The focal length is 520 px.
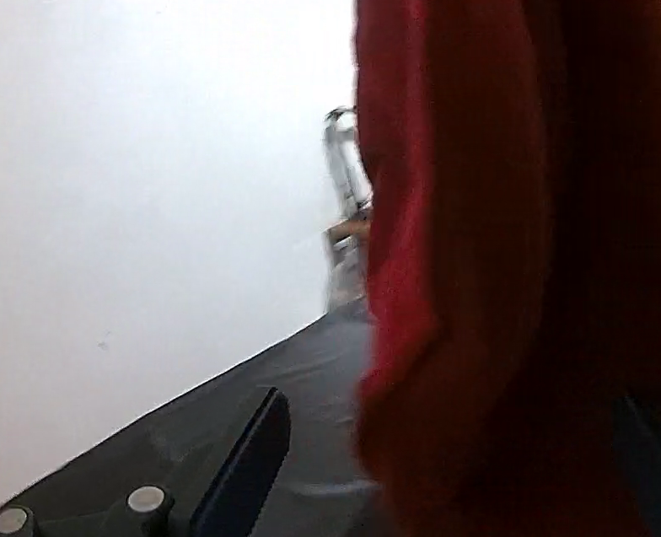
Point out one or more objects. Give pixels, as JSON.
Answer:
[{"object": "red knit garment", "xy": [529, 152]}]

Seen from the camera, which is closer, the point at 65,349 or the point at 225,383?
the point at 225,383

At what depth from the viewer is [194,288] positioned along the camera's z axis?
173.0 cm

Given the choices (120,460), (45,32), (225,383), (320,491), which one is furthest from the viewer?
(45,32)

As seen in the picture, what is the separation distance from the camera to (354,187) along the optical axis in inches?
81.42

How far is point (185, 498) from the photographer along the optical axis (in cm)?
8.3

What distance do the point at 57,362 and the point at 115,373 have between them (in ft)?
0.659

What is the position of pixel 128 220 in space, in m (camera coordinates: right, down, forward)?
(-0.663, -0.146, 1.606)

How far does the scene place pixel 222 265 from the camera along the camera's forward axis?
1.789 meters

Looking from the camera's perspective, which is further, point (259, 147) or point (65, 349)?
point (259, 147)

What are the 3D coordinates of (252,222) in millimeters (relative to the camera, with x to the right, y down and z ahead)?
(-281, -161, 1848)

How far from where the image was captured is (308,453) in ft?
1.656

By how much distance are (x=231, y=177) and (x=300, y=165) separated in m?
0.287

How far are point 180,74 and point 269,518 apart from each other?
1.594m

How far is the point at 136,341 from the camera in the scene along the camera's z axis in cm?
161.7

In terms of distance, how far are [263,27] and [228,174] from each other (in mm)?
586

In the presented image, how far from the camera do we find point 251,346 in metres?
1.840

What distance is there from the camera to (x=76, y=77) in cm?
147.8
